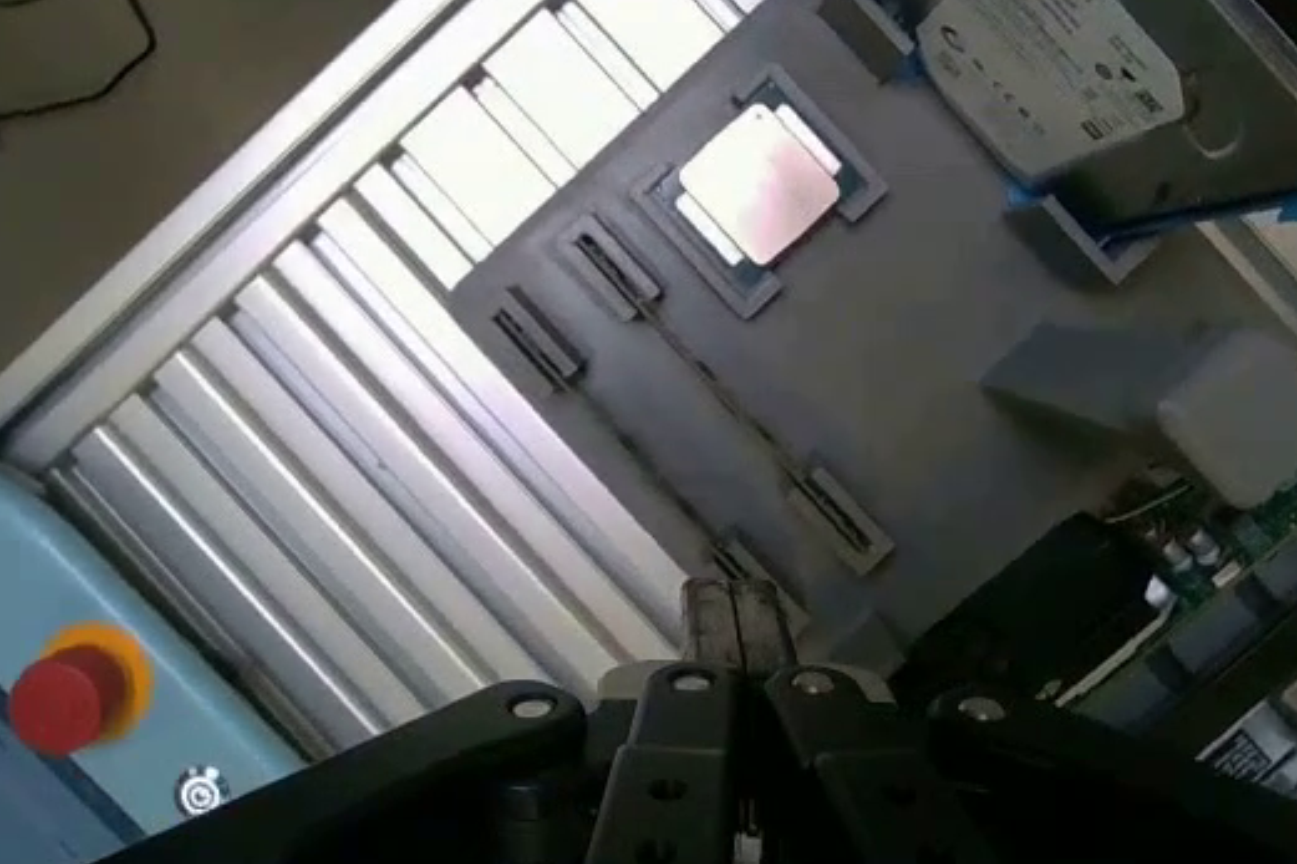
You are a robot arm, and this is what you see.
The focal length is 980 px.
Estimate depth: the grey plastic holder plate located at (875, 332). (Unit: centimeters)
33.1 centimetres.
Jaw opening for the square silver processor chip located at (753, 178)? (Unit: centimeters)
4.3 centimetres.
